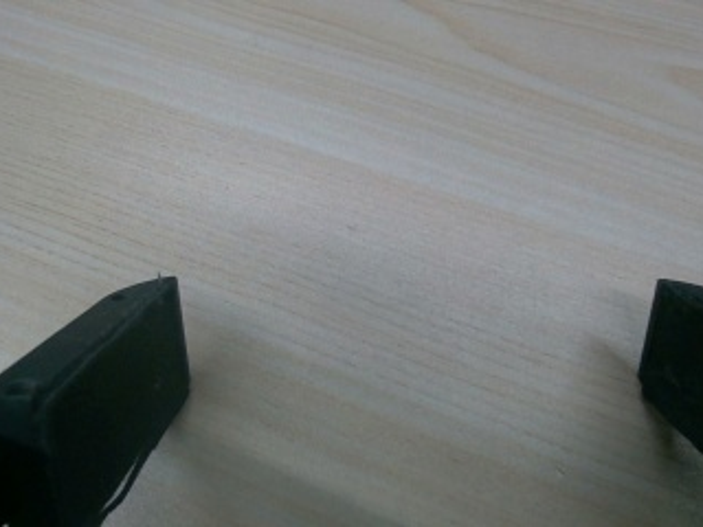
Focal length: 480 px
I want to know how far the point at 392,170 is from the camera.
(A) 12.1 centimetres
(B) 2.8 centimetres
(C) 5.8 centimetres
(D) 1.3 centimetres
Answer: A
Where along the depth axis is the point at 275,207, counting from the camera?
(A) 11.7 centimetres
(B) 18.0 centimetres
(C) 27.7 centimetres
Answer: A
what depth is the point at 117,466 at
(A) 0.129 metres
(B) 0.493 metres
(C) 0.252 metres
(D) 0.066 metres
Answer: D
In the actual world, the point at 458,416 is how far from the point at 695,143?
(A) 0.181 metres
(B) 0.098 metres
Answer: B
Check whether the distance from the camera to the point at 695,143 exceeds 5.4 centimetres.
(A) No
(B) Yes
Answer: B
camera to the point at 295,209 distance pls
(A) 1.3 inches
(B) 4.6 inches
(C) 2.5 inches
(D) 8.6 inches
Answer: B
